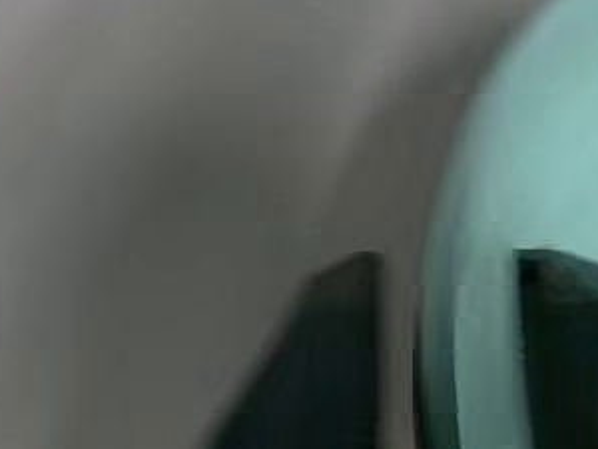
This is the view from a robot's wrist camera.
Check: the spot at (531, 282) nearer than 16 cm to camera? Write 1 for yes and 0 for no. 1
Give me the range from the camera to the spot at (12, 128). approx. 14.2 cm
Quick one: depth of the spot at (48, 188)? approx. 13.8 cm
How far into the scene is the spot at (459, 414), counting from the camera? approx. 7.8 cm
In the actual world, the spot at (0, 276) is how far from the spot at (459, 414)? approx. 8.5 cm
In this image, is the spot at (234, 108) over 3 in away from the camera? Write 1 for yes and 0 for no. 1
